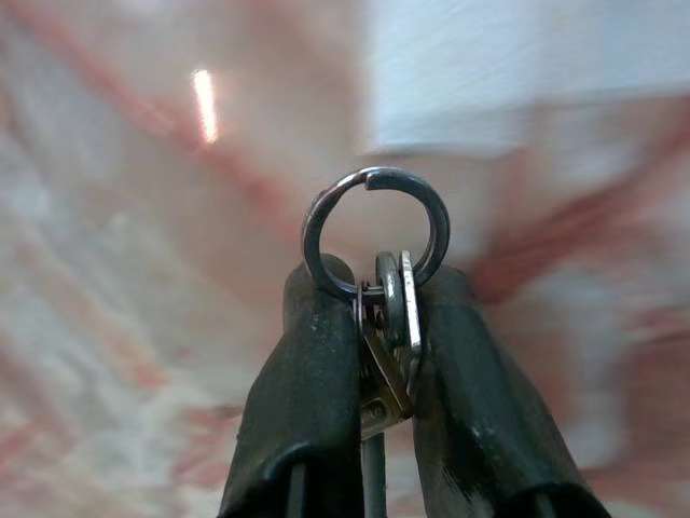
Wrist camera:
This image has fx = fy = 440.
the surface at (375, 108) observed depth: 103 millimeters
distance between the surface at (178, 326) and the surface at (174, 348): 14 millimeters
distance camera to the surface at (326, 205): 83 millimeters
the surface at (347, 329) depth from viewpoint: 75 millimeters
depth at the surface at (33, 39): 125 millimeters
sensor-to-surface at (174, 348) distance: 178 millimeters
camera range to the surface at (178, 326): 170 millimeters
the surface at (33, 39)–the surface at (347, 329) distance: 127 millimeters
